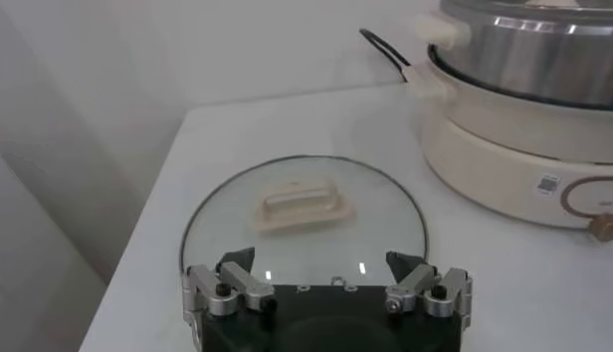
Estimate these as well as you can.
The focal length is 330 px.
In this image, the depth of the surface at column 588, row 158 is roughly 29.5 cm.
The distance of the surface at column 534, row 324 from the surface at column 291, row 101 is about 50.6 cm.
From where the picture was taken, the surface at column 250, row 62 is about 61.3 cm away.
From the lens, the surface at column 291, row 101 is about 64.0 cm away.
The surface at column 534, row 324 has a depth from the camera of 27.5 cm.
